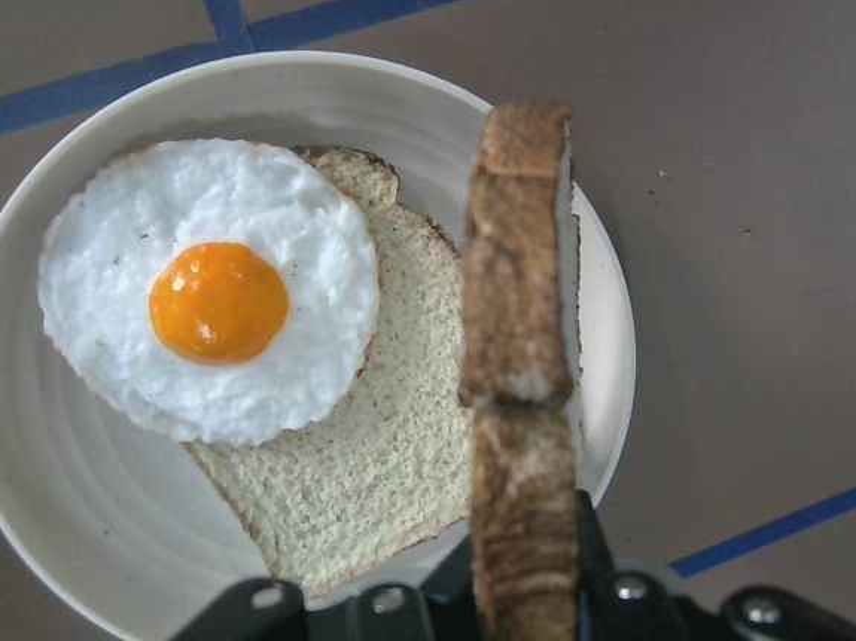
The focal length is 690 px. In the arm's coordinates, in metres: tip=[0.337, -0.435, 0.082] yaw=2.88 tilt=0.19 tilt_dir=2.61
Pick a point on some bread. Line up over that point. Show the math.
Bread: at (338, 493)
Where the gripper would land: (480, 431)
Gap right in the image ≈ -0.046 m
Gap up in the image ≈ -0.018 m
Image right, in the arm's axes = (cos(yaw), sin(yaw)) = (cos(2.88), sin(2.88)) = (-0.966, 0.259)
Image up, in the arm's axes = (-sin(yaw), cos(yaw)) = (-0.259, -0.966)
Move = gap right · image right + gap up · image up = -0.046 · (-0.966, 0.259) + (-0.018) · (-0.259, -0.966) = (0.049, 0.005) m
Target = tip + move = (0.337, -0.435) + (0.049, 0.005) = (0.386, -0.430) m
Distance to move = √(0.049² + 0.005²) = 0.049 m
Lined up before moving (within 0.02 m)? 0.049 ≥ 0.02, so no
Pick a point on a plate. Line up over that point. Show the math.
Plate: at (110, 513)
Where the gripper would land: (480, 431)
Gap right in the image ≈ -0.117 m
Gap up in the image ≈ -0.020 m
Image right, in the arm's axes = (cos(yaw), sin(yaw)) = (cos(2.88), sin(2.88)) = (-0.966, 0.259)
Image up, in the arm's axes = (-sin(yaw), cos(yaw)) = (-0.259, -0.966)
Move = gap right · image right + gap up · image up = -0.117 · (-0.966, 0.259) + (-0.020) · (-0.259, -0.966) = (0.118, -0.011) m
Target = tip + move = (0.337, -0.435) + (0.118, -0.011) = (0.455, -0.446) m
Distance to move = √(0.118² + (-0.011)²) = 0.119 m
Lined up before moving (within 0.02 m)? 0.119 ≥ 0.02, so no
